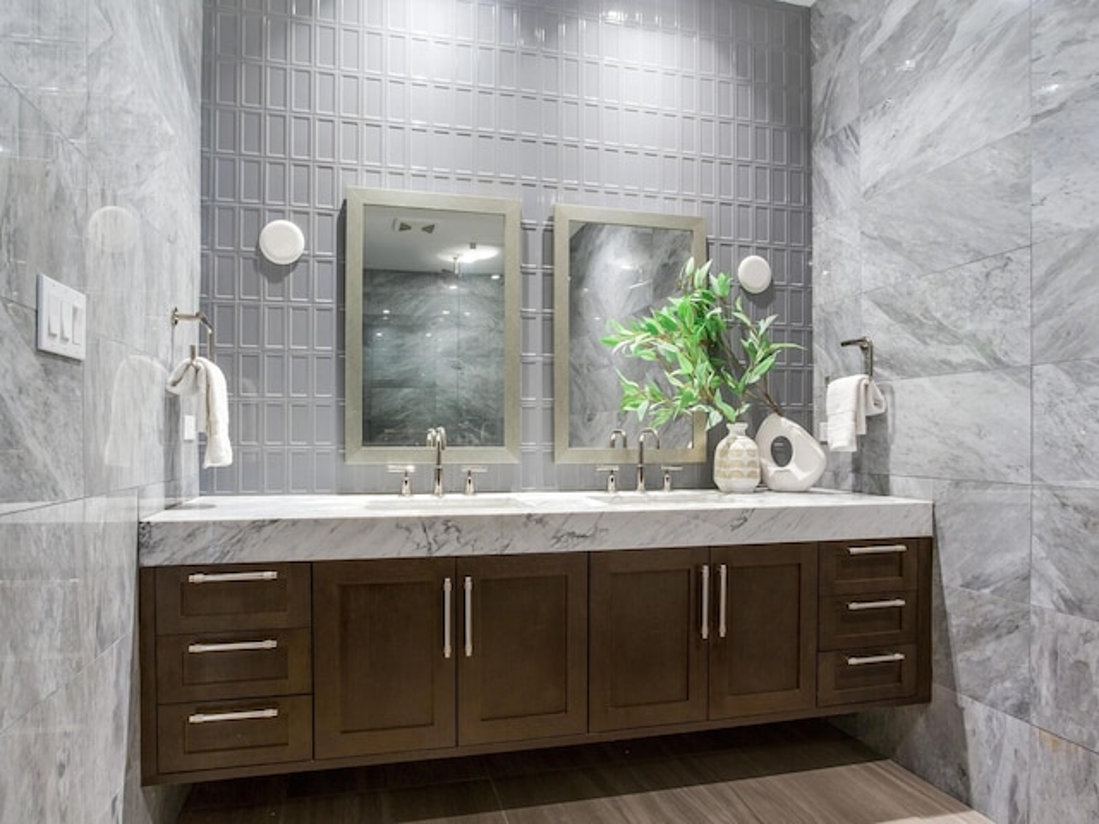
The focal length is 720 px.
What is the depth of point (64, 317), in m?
1.288
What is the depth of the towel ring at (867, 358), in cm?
269.1
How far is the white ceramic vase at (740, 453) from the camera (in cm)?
273.8
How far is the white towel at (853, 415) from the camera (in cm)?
259.0
